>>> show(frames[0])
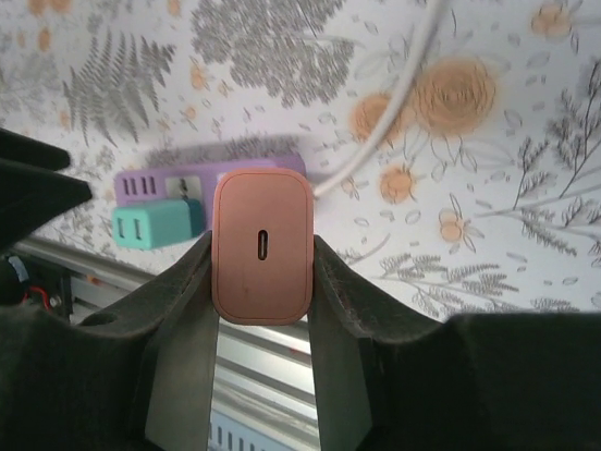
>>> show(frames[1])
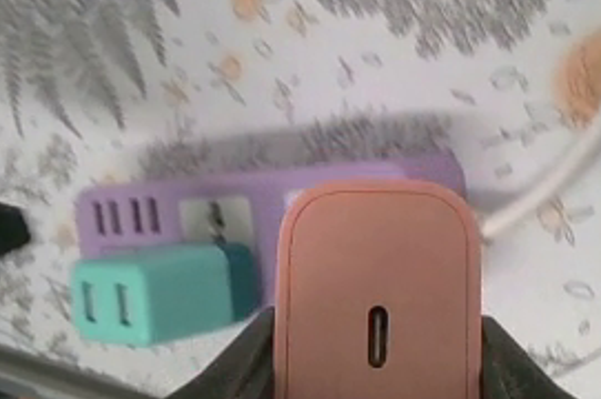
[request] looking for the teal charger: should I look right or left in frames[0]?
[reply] left
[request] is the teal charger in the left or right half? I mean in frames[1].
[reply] left
